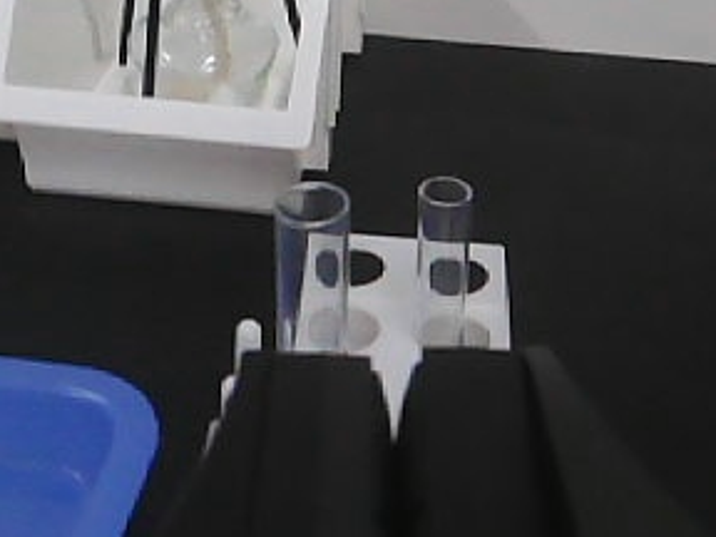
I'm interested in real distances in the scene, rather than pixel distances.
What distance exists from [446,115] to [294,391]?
22.78 inches

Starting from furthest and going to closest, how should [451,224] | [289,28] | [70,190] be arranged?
[289,28]
[70,190]
[451,224]

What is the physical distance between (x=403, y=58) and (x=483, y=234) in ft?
0.606

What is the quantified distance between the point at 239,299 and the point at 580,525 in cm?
45.3

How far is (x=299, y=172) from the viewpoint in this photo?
576mm

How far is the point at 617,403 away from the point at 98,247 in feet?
0.784

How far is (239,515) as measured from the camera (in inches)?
3.61

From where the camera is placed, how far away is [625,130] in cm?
66.9

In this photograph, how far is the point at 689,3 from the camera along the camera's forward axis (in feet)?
2.366

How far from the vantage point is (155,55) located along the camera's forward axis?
23.31 inches

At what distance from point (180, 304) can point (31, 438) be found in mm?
104

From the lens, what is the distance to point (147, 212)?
58.5 centimetres

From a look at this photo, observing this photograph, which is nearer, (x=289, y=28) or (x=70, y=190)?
(x=70, y=190)

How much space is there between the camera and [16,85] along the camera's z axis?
552 millimetres

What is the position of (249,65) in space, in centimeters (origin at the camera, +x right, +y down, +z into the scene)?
(-5.8, -10.7, 64.5)

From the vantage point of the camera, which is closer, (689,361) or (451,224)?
(451,224)

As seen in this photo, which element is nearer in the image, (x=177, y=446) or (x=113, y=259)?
(x=177, y=446)

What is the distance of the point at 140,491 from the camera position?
406mm

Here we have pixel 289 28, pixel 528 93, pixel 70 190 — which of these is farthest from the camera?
pixel 528 93

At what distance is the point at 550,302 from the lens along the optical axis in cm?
54.5

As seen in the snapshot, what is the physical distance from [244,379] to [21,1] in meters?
0.487

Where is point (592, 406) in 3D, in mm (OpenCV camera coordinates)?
(93, 54, 494)

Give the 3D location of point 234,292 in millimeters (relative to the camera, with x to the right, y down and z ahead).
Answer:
(-54, 10, 541)
